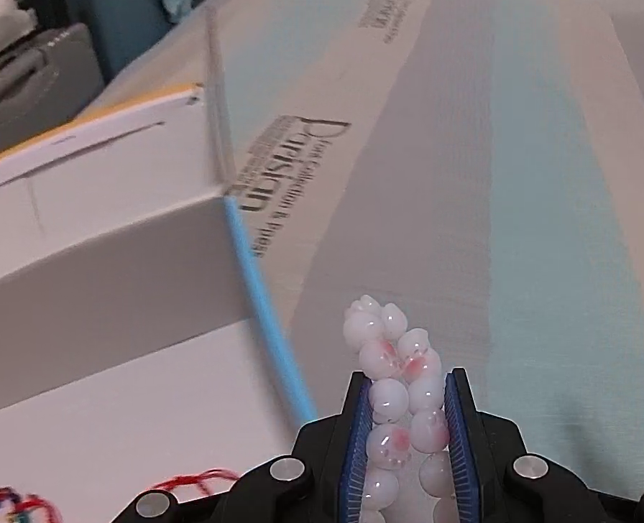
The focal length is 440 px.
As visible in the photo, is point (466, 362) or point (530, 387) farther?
point (466, 362)

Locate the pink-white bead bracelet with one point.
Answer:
[403,429]

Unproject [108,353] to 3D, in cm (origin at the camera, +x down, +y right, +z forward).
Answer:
(6.7, -16.7, 30.8)

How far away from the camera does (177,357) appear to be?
322 mm

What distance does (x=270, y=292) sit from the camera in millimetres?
359

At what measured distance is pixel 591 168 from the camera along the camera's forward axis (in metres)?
0.46

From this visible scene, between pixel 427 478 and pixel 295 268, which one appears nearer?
pixel 427 478

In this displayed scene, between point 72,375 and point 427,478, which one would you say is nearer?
point 427,478

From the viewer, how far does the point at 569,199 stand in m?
0.42

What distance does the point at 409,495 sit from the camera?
0.10 meters

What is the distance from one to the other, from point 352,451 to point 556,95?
68.5 centimetres

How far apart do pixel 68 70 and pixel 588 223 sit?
0.92 m

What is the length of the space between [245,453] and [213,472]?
2.6cm

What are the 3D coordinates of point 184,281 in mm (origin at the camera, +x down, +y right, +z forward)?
(12, -94, 291)

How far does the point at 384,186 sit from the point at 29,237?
407 millimetres

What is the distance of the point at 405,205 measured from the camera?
42.4cm

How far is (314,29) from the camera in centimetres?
79.3

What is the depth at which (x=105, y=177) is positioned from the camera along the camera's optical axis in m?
0.44
